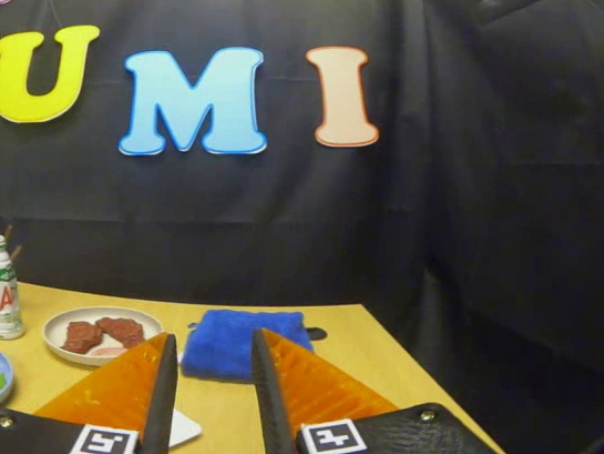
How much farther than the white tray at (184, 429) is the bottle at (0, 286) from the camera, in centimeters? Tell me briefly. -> 7.5 centimeters.
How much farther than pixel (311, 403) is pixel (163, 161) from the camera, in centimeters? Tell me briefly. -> 66.4 centimeters.
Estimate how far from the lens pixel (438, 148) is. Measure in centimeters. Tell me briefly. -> Roughly 90.3 centimeters from the viewpoint.
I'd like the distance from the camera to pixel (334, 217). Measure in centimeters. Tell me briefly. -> Roughly 86.4 centimeters.
